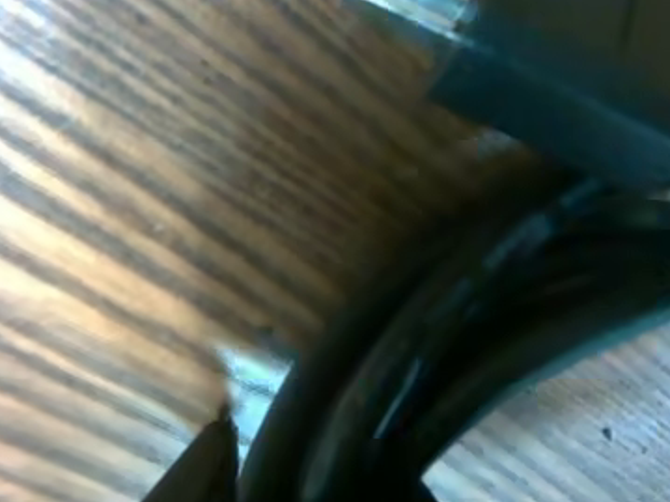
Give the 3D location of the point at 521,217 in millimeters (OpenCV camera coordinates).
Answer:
(23, -4, 77)

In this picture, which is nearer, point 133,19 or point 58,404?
point 133,19

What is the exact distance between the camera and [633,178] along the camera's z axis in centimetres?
6.5

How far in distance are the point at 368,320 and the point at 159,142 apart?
0.116 ft

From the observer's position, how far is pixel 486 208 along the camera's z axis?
7.9 cm

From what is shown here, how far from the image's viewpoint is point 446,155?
0.07 metres

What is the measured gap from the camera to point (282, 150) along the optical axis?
0.07m

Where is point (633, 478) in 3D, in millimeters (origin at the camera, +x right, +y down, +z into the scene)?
(61, 46, 127)

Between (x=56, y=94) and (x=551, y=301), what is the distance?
0.222 feet

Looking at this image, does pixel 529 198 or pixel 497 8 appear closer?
pixel 497 8

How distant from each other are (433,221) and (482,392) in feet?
0.08

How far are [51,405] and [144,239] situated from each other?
3.3cm

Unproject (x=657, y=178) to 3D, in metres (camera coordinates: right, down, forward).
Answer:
(0.033, -0.008, 0.064)

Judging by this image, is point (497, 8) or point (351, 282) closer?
point (497, 8)

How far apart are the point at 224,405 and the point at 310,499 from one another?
0.02 m

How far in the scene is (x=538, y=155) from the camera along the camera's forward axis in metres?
0.08

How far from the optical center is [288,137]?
0.07 metres

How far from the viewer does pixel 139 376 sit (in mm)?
86

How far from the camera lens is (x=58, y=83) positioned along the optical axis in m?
0.06

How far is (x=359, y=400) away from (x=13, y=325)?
0.153ft

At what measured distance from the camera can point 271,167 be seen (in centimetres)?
7.1
